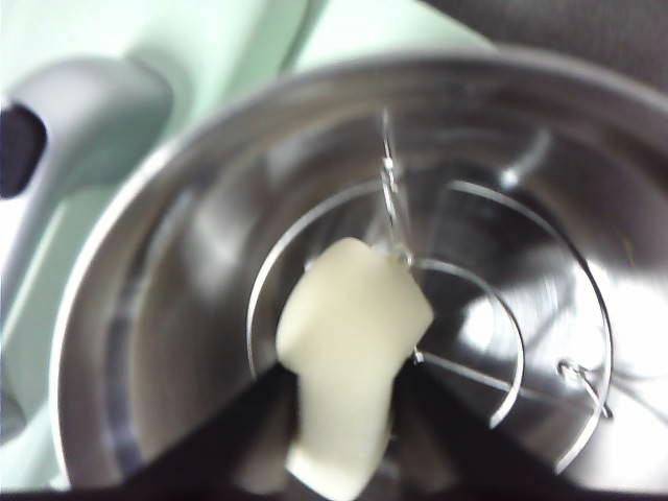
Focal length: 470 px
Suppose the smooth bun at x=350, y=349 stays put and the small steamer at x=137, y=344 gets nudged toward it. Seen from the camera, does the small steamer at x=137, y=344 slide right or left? Right.
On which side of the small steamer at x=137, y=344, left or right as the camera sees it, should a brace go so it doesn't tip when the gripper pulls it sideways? Right.
